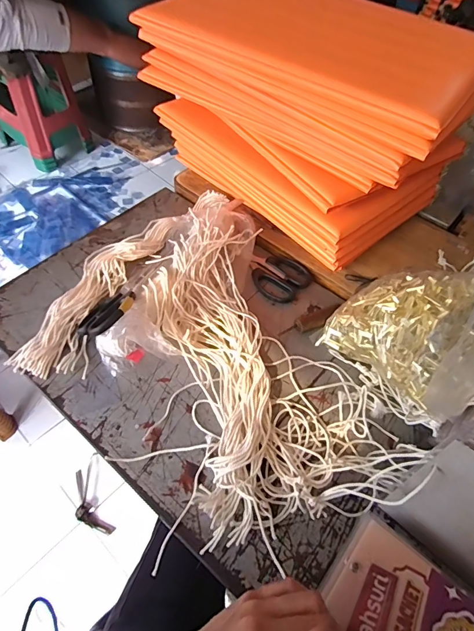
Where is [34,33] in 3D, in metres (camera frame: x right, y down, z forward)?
(-0.817, -1.139, 1.577)

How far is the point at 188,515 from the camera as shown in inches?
14.80

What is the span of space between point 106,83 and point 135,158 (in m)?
0.431

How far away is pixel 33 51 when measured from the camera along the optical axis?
160.2 cm

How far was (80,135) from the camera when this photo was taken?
2.094 m

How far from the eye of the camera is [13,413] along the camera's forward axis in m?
1.271

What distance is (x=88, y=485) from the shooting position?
1172mm

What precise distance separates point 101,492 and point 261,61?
1.187m

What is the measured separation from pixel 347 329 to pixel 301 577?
25.5 cm

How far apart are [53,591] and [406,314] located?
3.777 ft

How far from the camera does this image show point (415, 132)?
333 millimetres

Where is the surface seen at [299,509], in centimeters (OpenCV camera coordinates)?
(6.1, 19.0, 38.3)

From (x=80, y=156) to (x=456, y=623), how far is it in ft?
7.812

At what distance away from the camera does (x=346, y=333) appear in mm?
465

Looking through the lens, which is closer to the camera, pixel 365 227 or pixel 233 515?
pixel 233 515

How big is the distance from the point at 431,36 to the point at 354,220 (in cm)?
21.8

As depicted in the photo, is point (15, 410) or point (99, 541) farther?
point (15, 410)

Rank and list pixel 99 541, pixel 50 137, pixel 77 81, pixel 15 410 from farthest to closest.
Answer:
pixel 77 81, pixel 50 137, pixel 15 410, pixel 99 541

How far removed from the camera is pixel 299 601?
0.850 ft

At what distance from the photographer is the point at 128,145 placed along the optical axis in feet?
7.354

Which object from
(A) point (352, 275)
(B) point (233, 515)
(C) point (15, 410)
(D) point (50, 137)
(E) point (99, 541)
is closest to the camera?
(B) point (233, 515)

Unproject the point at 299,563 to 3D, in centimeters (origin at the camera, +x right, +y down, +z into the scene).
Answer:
(5.7, 22.8, 35.9)
